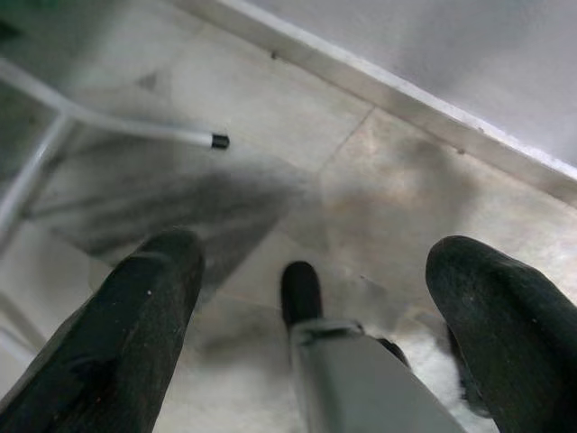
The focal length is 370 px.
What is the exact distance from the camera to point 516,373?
2.59 inches

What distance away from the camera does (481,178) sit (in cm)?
65.3

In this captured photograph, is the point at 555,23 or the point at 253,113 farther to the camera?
the point at 253,113

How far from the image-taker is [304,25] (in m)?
0.568

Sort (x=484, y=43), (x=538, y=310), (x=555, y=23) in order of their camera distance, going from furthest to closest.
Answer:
(x=484, y=43)
(x=555, y=23)
(x=538, y=310)

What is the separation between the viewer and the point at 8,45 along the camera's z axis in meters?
0.798

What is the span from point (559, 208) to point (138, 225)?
753 mm

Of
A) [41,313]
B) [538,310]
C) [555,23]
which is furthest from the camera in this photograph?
[41,313]

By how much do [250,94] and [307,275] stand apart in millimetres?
339

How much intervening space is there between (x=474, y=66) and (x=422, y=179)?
21.8 cm

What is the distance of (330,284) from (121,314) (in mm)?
590

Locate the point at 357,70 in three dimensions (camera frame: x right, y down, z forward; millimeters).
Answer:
(103, -236, 596)

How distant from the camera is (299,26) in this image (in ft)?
1.885

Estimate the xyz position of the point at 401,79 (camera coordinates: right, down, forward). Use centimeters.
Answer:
(16.9, -21.3, 57.4)

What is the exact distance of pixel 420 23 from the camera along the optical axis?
1.490ft

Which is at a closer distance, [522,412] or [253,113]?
[522,412]

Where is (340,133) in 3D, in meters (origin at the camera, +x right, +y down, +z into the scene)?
(0.082, -0.145, 0.654)

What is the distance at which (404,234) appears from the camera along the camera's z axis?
0.643 meters

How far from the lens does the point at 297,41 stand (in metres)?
0.600

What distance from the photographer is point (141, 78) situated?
678 mm

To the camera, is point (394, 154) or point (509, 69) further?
point (394, 154)

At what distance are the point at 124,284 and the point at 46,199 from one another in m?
0.717

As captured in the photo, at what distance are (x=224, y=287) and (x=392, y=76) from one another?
17.49 inches
